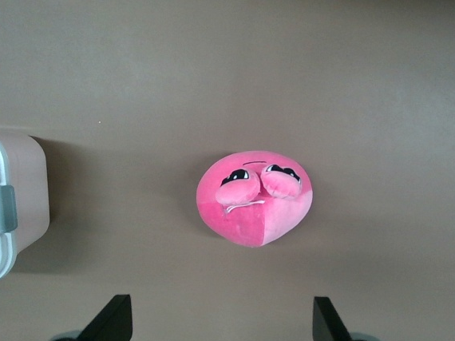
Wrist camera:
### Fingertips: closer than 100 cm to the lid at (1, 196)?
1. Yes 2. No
1. Yes

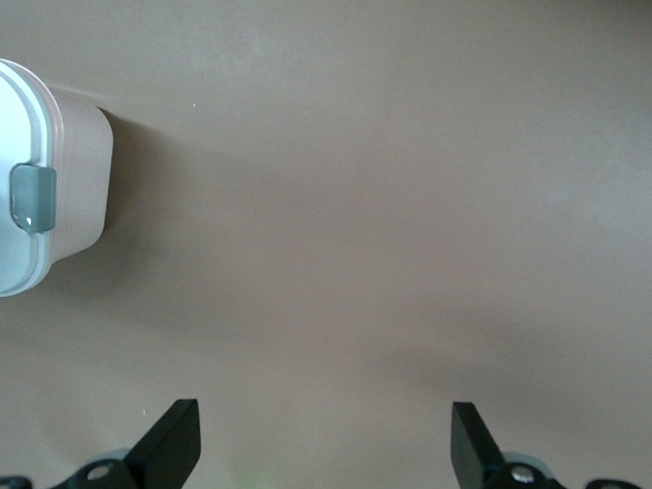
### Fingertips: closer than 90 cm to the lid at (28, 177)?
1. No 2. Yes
2. Yes

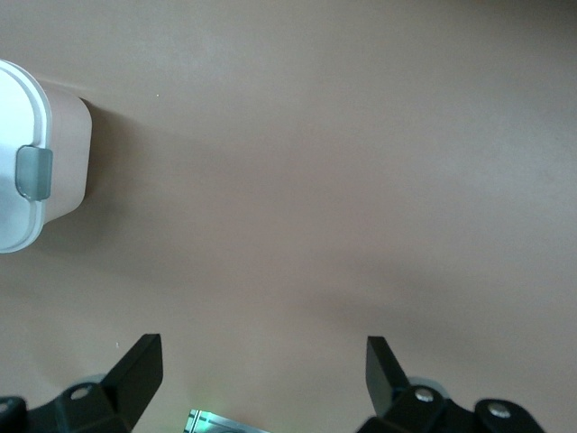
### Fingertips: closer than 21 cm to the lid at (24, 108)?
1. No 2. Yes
1. No

